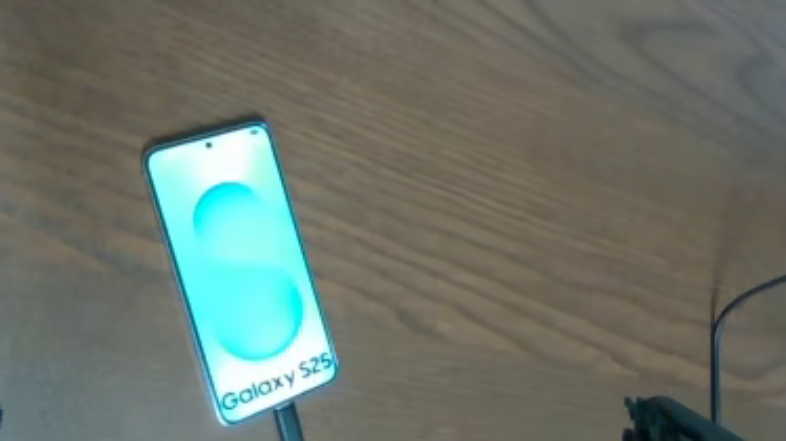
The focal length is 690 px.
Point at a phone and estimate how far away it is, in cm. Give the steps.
Location: (215, 175)
Endpoints: (201, 132), (281, 404)
Span in the image = √((281 − 201)² + (404 − 132)²) = 284 px
True span ≈ 14.8 cm
Depth = focal length × true span ÷ span in the image = 690 × 14.8 ÷ 284 = 36.0 cm
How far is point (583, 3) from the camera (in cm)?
48.9
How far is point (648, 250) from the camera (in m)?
0.498
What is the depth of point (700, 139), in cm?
53.3
